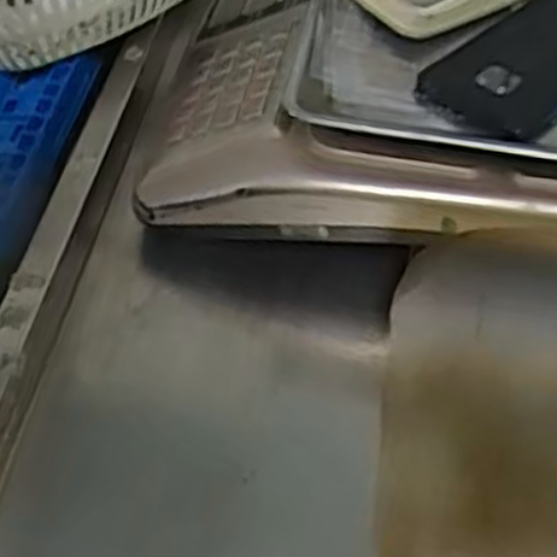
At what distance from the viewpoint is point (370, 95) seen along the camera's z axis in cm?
49.9

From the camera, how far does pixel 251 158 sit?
52.4cm

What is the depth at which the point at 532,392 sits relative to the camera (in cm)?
49.2

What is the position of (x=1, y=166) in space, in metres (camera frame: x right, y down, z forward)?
(-0.174, -0.070, 0.557)

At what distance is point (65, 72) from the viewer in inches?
23.62

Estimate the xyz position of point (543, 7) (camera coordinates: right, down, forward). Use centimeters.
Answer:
(16.4, -16.9, 57.4)

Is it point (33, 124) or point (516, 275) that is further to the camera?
point (33, 124)

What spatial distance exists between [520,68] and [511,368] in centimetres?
16.7

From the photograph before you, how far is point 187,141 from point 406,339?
182mm

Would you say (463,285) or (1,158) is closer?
(463,285)

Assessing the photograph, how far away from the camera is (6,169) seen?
0.555 metres

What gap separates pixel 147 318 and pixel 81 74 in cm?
19.3

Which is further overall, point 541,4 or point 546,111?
point 541,4

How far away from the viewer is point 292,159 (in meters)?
0.515

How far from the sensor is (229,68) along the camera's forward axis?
59.2 centimetres

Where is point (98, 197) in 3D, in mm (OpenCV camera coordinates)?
(-153, -69, 760)

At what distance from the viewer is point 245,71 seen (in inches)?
22.81

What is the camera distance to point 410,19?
52.5 centimetres

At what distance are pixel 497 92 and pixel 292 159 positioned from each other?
0.118 metres

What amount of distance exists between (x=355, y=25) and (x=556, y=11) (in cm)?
13.3

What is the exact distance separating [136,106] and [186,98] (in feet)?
0.496
